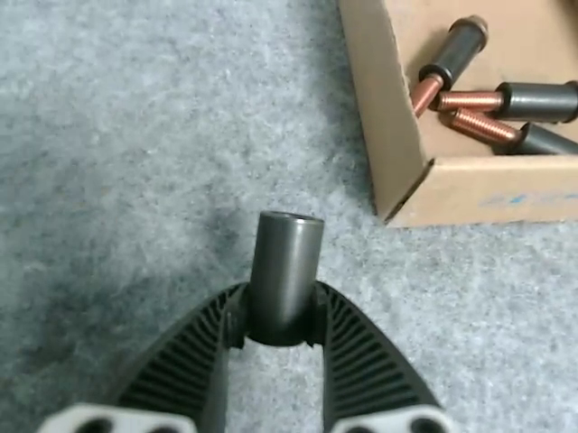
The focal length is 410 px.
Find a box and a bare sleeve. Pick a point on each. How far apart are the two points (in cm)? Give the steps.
Box: pixel (388, 118), depth ~ 15.9 cm
Bare sleeve: pixel (284, 271), depth ~ 11.4 cm
Difference across the image ~ 6.7 cm
Depth difference = 15.9 - 11.4 = 4.5 cm
Total distance = sqrt(difference across the image**2 + depth difference**2) = sqrt(6.7**2 + 4.5**2) = 8.1 cm
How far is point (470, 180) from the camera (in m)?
0.138
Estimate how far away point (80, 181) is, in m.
0.162
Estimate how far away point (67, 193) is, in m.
0.159
